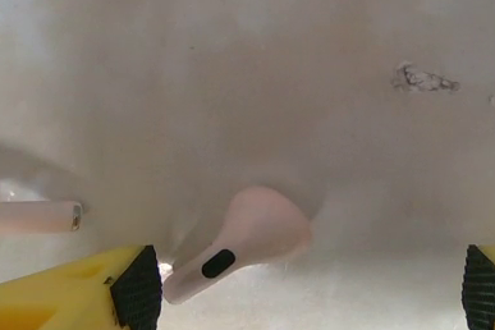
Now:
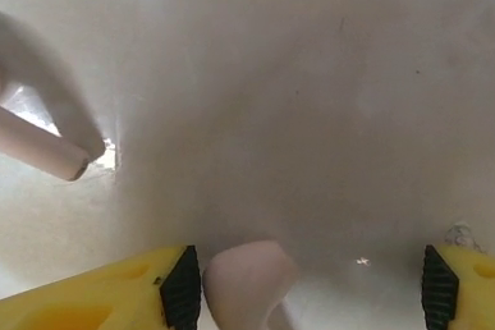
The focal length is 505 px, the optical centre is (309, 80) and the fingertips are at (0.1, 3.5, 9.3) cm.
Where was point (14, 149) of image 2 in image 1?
[10, 227]
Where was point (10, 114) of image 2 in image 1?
out of view
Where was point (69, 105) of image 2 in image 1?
[45, 172]
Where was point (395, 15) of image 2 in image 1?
out of view
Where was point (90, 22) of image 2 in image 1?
[13, 99]
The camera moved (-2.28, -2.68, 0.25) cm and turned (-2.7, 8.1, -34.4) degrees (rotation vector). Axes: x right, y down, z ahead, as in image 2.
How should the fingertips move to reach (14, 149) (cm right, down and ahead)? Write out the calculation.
Same point in image 1: (10, 227)
Lens distortion: small
Corrected for the turn = (10, 227) rotated by (2.7, -8.1, 34.4) degrees = (-119, -19)
Disparity in y = -19 - 149 = -168 px
Pixels from centre = -19 - 80 = -99 px
Depth = (focal length * move down - pixels from centre * move ahead) / disparity = (505 * (-2.68) - (-99) * 0.25) / (-168) = (-1353.4 - (-24.75)) / (-168) = -1328.65 / (-168) = 7.9 cm
Right of the camera = (x - centre x) * depth / focal length = (14 - 309) * 7.9 / 505 = -4.6 cm
Down from the camera = (y - centre y) * depth / focal length = (149 - 80) * 7.9 / 505 = 1.1 cm
From the fingertips = (right, down, depth) - fingertips = (-4.6, 1.1, 7.9) - (0.1, 3.5, 9.3) = (-4.7, -2.4, -1.4) cm
Between the fingers? no
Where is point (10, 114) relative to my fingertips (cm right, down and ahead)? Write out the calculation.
Same point in image 1: out of view, so can't triangulate
Estimated depth: about 7.8 cm
Right of the camera = (x - centre x) * depth / focal length = (10 - 309) * 7.8 / 505 = -4.6 cm
Down from the camera = (y - centre y) * depth / focal length = (114 - 80) * 7.8 / 505 = 0.5 cm
From the fingertips = (right, down, depth) - fingertips = (-4.6, 0.5, 7.8) - (0.1, 3.5, 9.3) = (-4.7, -3.0, -1.5) cm
Between the fingers? no
